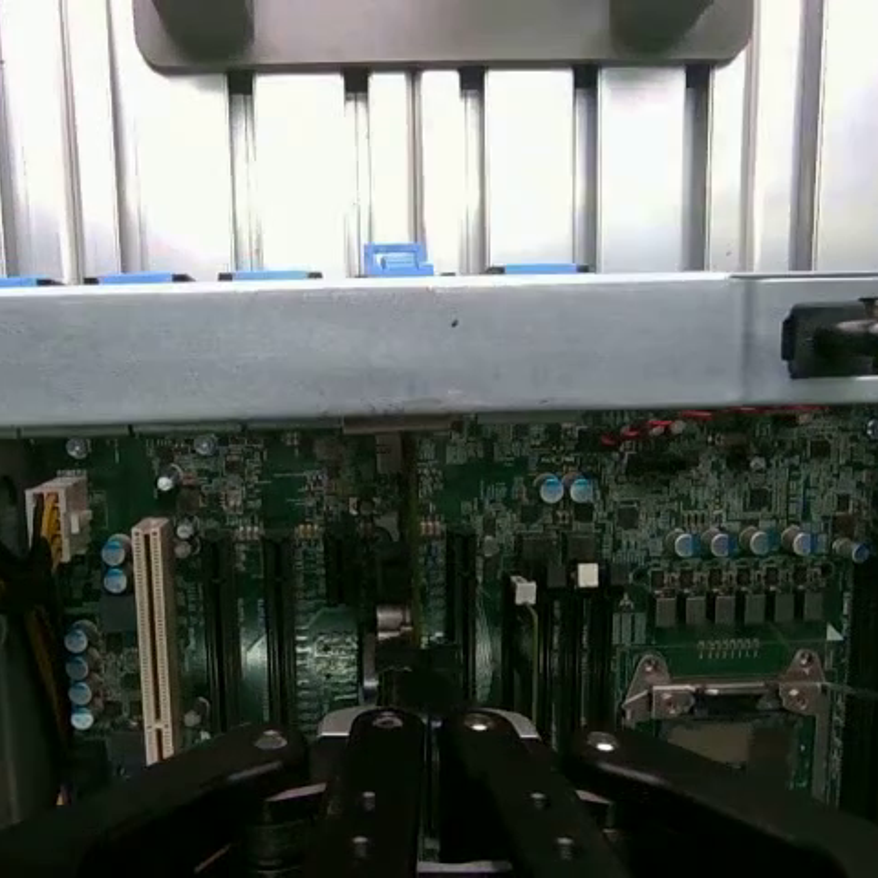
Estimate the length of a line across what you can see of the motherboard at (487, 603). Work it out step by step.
Real size ≈ 27.5 cm
Endpoints: (63, 603), (856, 603)
Apparent size = 856 − 63 = 793 px
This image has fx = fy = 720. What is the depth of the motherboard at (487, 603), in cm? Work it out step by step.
Distance from the camera = focal length × real size ÷ apparent size = 720 × 27.5 ÷ 793 = 25.0 cm
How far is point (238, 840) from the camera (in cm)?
9.4
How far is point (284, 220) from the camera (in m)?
0.250
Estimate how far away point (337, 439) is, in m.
0.239
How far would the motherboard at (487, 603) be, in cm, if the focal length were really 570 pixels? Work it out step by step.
Distance from the camera = focal length × real size ÷ apparent size = 570 × 27.5 ÷ 793 = 19.8 cm
